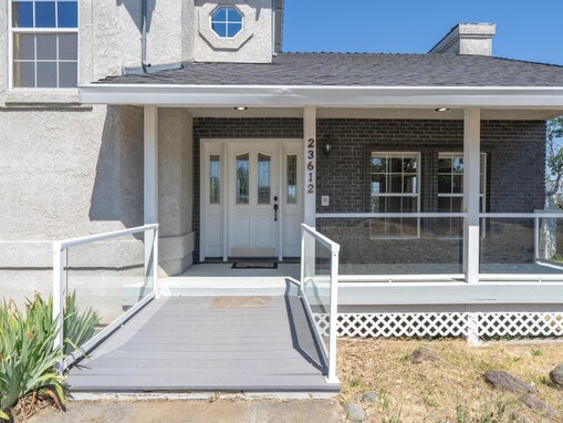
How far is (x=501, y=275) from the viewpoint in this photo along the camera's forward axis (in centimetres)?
593

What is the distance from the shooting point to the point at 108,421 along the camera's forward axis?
325cm

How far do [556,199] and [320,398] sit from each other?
1938 cm

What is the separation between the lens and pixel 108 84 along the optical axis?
5.19m

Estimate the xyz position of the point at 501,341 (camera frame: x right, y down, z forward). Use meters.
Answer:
(3.22, 1.90, 5.90)

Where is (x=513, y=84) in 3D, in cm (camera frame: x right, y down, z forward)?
(319, -174, 553)

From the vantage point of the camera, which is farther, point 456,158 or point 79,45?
point 456,158

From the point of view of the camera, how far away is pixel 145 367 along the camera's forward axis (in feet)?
12.9

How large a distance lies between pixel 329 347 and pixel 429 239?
289cm

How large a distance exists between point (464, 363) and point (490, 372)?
0.48 m

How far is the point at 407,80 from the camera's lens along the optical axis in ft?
19.0

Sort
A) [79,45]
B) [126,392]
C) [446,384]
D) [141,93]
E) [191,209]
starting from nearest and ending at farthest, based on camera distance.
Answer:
[126,392]
[446,384]
[141,93]
[79,45]
[191,209]

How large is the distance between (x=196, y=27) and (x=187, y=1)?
0.60m

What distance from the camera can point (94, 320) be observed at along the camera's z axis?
171 inches

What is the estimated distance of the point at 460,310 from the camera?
585cm

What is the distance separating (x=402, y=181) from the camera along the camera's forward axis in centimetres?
833

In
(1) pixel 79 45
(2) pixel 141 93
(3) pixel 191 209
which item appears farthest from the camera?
(3) pixel 191 209

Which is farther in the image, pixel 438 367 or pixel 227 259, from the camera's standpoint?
pixel 227 259

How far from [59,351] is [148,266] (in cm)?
227

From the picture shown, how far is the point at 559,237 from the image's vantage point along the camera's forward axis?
6.01m

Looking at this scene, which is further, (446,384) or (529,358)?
(529,358)

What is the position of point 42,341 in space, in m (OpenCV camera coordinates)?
(-2.12, 1.15, 3.52)

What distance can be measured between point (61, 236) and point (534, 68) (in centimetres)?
851
